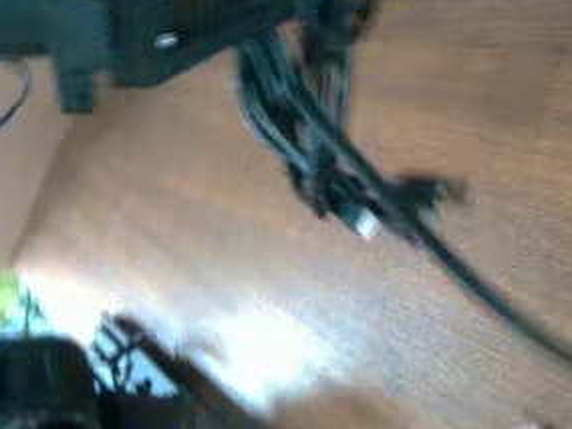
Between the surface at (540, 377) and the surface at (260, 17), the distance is 226 mm.
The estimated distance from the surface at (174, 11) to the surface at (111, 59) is 32 mm.
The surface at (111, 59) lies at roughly 261 mm from the camera.
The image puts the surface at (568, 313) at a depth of 327 mm.
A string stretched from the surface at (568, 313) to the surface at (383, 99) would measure 229 mm.
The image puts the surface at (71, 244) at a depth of 829 mm.
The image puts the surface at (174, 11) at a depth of 270 mm.
